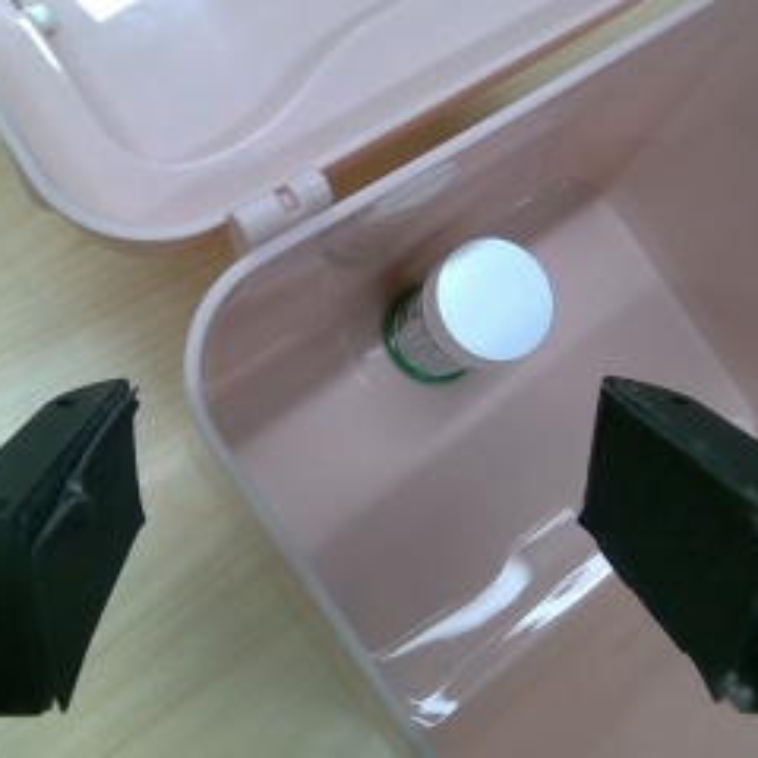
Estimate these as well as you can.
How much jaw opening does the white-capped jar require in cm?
3.5
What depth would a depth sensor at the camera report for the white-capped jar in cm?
21.1
